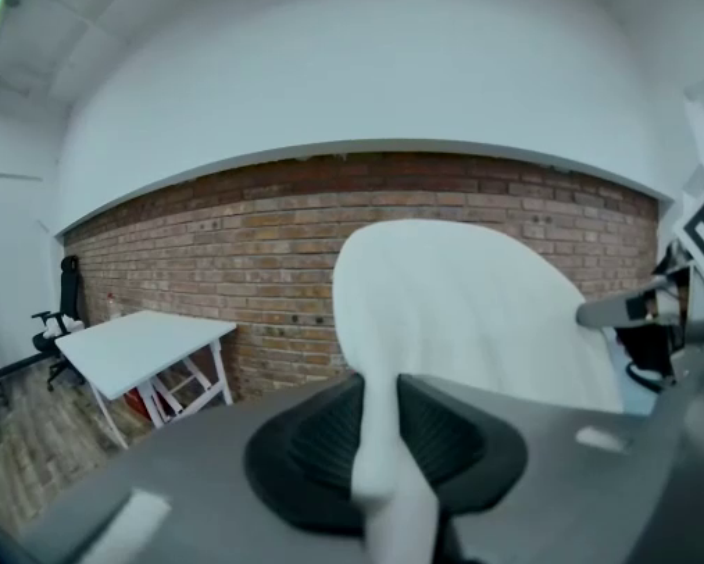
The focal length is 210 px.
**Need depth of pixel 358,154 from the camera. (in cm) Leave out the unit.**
71.5

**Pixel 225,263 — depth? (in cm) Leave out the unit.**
88.7

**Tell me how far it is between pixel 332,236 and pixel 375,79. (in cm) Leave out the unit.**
58.9

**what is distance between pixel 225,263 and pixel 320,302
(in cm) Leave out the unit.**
47.7

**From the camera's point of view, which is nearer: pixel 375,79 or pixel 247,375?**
pixel 375,79

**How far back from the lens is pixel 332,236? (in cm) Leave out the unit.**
78.7

